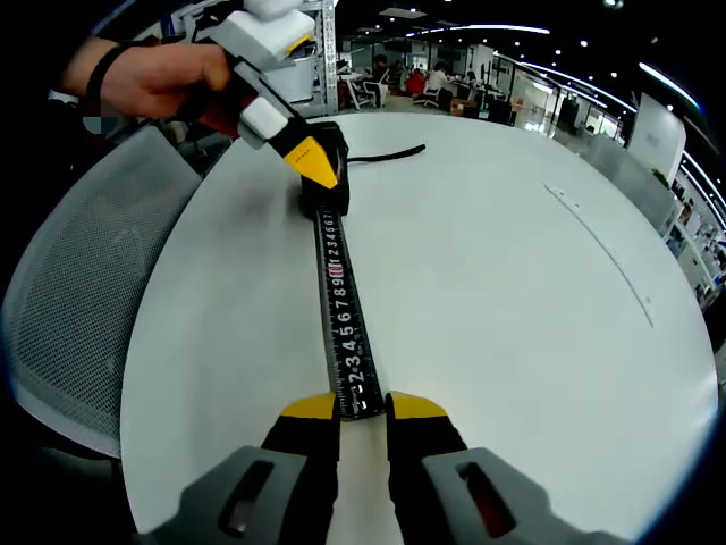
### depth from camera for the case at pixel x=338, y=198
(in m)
Close to 0.213 meters.

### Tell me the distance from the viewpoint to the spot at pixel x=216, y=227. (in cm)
It's roughly 23.2 centimeters from the lens.

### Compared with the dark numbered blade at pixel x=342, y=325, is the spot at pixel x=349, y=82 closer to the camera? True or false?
False.

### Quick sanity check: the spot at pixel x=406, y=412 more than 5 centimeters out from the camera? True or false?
True.

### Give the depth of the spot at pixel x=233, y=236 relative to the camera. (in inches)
8.7 inches or so.

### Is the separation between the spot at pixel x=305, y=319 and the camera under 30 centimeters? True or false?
True.

